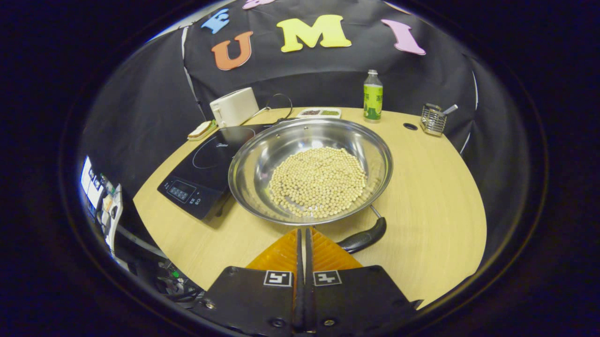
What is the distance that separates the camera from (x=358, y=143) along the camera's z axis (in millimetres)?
279

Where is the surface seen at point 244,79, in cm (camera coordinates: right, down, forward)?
(-32.2, -60.7, 66.9)

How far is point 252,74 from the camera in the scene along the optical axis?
0.643 meters

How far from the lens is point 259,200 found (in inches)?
9.15

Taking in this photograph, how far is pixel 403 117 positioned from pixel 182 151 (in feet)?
3.120

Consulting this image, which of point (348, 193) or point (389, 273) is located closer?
point (389, 273)

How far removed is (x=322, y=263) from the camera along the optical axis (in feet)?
0.279

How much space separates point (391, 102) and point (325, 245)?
79.8 cm

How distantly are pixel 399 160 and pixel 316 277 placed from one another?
0.338 meters

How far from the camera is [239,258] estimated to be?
18.5 centimetres

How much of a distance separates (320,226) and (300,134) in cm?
22.4

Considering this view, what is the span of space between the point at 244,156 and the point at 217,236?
0.180 metres

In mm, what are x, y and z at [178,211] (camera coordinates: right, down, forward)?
(-299, 110, 267)

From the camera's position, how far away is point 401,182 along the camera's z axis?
25.0 centimetres

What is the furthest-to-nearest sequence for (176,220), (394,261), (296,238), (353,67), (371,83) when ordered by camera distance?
(353,67)
(371,83)
(176,220)
(394,261)
(296,238)

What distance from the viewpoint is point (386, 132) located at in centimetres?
39.9

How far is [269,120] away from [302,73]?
0.349 m

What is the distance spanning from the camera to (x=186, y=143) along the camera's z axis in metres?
0.562

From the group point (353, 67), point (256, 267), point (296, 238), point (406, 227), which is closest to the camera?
point (256, 267)

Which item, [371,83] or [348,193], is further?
[371,83]

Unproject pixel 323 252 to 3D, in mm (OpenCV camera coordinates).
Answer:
(17, 70, 99)

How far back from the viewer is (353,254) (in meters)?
0.173
